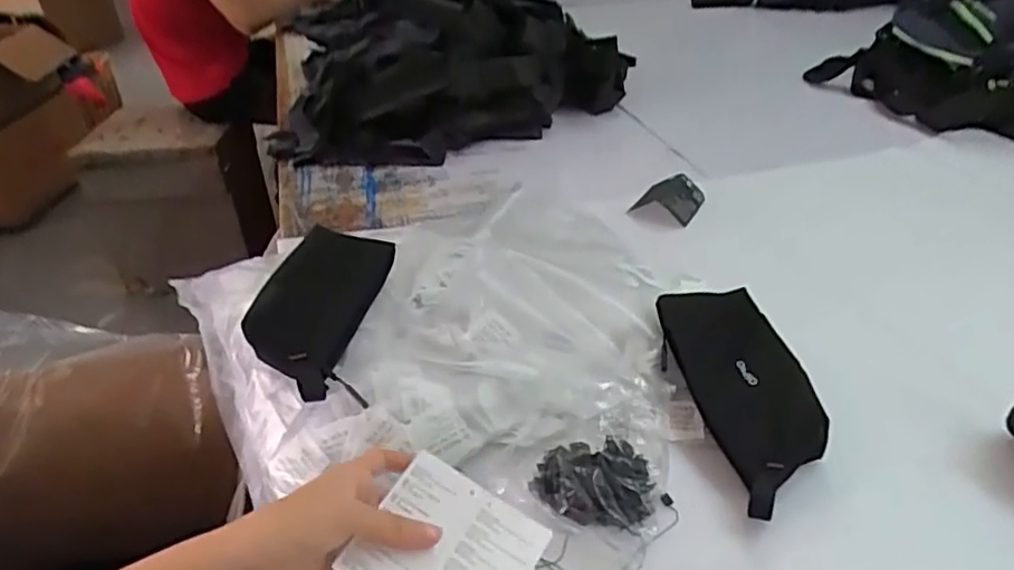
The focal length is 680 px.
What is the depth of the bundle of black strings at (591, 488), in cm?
51.7
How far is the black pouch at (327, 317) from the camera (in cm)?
59.7
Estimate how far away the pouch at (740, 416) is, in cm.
56.5
